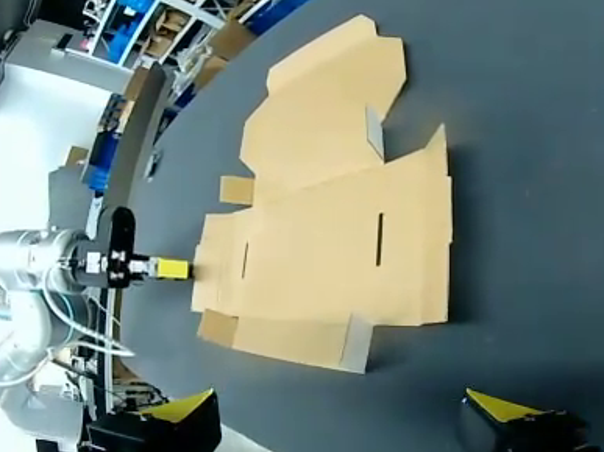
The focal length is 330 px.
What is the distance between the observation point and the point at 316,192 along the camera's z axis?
33.6 centimetres

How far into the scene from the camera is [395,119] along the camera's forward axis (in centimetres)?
28.7

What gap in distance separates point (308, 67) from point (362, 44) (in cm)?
9.3

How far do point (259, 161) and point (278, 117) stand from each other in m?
0.066

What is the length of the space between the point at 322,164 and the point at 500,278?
0.701ft

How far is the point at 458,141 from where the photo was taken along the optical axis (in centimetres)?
23.4

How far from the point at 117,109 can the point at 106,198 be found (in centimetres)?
189.7

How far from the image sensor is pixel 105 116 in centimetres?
297.9

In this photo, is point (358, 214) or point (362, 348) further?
point (358, 214)

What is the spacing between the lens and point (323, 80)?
0.387 meters

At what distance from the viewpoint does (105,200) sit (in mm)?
1739

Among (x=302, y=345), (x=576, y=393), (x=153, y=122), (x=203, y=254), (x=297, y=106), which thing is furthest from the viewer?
(x=153, y=122)

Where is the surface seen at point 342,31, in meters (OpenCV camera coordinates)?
(0.043, -0.254, 0.370)

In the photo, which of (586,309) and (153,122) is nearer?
(586,309)

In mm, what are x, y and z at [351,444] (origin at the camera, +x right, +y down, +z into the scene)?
(37, 177, 222)

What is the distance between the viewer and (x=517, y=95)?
0.668ft

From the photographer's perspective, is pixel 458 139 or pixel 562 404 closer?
pixel 562 404

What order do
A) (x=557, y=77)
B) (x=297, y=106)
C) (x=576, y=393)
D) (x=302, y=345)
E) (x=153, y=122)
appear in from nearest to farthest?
(x=576, y=393) → (x=557, y=77) → (x=302, y=345) → (x=297, y=106) → (x=153, y=122)

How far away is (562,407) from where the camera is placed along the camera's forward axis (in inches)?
4.93

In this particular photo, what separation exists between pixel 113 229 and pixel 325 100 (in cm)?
32.1

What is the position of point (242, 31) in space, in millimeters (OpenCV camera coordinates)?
(-493, -1520, 2211)

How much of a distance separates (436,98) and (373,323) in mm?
201

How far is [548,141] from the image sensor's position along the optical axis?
0.179 meters
